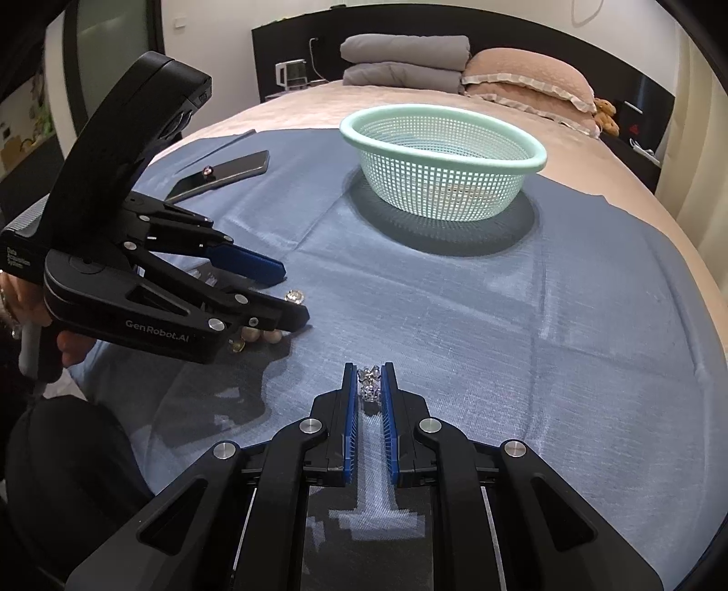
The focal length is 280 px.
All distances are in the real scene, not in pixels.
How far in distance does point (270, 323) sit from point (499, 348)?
13.4 cm

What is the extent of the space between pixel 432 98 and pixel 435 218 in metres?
0.85

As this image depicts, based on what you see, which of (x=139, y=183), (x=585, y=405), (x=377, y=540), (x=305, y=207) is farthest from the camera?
(x=139, y=183)

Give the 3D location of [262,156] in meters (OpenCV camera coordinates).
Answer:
(-0.145, -0.210, 0.345)

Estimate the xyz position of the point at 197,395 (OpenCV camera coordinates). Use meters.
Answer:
(-0.101, 0.056, 0.141)

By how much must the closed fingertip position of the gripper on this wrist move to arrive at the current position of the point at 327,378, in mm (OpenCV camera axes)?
(-21, 5, 20)

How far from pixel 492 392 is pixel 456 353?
3.3 centimetres

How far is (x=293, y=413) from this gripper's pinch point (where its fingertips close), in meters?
0.04

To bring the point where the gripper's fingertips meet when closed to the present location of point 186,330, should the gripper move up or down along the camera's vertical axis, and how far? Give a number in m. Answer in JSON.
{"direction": "up", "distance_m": 0.027}

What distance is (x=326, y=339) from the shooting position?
0.17m

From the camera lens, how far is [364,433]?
0.13m

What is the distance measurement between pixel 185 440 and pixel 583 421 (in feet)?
0.77

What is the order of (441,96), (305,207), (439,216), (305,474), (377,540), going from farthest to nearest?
1. (441,96)
2. (305,207)
3. (439,216)
4. (377,540)
5. (305,474)

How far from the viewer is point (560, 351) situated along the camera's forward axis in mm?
153

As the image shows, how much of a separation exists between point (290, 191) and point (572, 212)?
336 millimetres

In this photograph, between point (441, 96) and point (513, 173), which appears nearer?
point (513, 173)

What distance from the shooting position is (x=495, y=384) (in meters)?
0.14

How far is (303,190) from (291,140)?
0.20m

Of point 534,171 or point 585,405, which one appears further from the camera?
point 534,171

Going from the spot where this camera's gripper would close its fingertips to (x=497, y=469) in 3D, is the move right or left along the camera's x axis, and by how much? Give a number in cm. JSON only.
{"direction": "right", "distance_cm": 3.6}

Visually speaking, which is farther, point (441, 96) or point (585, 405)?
point (441, 96)

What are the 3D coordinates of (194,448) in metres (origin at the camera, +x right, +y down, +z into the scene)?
(-0.095, 0.083, 0.121)

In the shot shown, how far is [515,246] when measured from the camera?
0.719ft

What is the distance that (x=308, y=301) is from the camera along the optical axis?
18.6 centimetres

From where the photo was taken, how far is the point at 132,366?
15.1cm

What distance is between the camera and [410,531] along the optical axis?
9.7 centimetres

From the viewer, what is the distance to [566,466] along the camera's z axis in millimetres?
104
